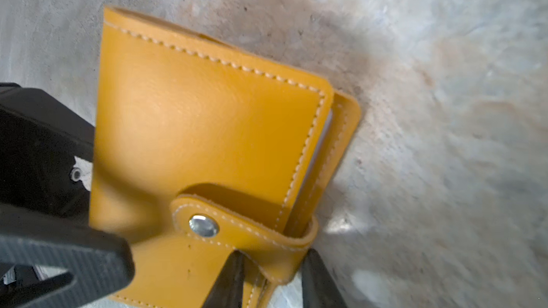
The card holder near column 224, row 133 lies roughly five centimetres from the fingertips.
